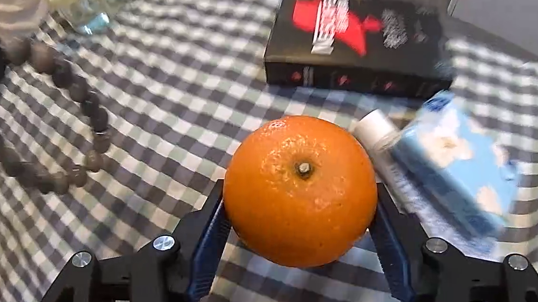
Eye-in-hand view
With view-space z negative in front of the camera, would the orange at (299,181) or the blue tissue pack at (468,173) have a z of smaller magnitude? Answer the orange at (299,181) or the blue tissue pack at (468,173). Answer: the orange
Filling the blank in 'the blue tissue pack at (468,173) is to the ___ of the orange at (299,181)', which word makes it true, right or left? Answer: right
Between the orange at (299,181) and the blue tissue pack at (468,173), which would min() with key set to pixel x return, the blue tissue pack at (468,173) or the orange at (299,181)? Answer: the orange
